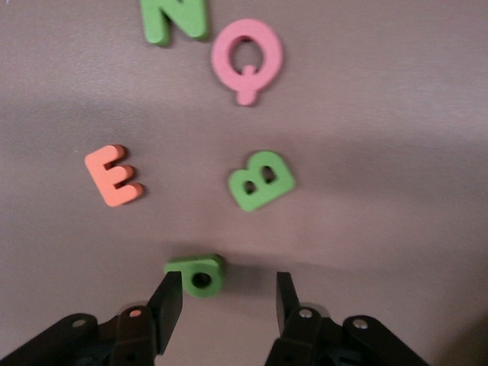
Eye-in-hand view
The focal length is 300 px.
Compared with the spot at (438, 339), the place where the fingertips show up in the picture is higher.
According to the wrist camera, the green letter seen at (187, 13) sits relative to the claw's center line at 14.6 centimeters up.
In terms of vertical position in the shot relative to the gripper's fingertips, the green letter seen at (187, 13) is further up.
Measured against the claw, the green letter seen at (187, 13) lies left.
